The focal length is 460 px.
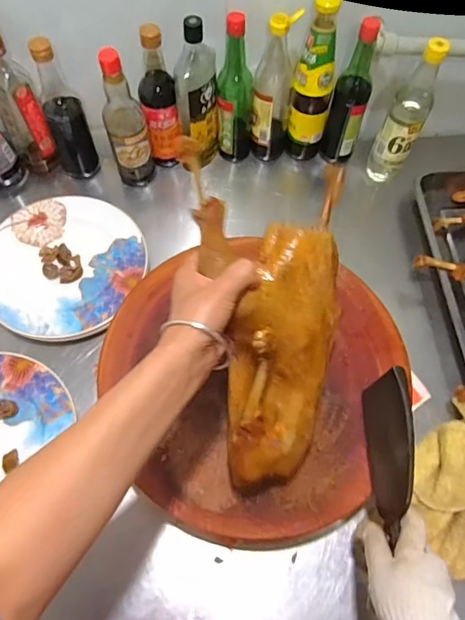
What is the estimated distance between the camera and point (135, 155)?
0.772 metres

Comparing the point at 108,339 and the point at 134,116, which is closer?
the point at 108,339

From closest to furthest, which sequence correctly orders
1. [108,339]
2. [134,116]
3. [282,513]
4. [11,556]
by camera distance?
1. [11,556]
2. [282,513]
3. [108,339]
4. [134,116]

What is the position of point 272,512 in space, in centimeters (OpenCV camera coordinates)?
(4.7, 23.6, 53.3)

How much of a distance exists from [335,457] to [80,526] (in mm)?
346

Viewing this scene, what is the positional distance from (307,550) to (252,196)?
0.719 metres

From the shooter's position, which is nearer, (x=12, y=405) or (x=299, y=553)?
(x=299, y=553)

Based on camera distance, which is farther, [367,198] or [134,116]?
[367,198]

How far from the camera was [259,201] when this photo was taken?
3.388 ft

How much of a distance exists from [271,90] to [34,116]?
1.297 ft

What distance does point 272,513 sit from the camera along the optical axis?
1.748 ft

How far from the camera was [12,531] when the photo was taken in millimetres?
286

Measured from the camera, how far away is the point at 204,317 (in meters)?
0.371

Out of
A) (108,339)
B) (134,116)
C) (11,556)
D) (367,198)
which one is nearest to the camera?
(11,556)

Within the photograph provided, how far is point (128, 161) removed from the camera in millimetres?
776

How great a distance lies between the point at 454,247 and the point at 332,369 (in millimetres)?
358

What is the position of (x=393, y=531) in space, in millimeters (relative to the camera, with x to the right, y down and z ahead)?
(166, 229, 473)

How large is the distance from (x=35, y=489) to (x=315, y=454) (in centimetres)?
35.6

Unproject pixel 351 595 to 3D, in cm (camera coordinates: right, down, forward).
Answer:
(14.5, 34.8, 55.9)

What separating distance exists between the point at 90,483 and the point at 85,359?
42.9cm

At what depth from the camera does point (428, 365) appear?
0.697 meters

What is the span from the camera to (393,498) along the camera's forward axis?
0.496 metres

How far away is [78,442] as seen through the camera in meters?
0.319
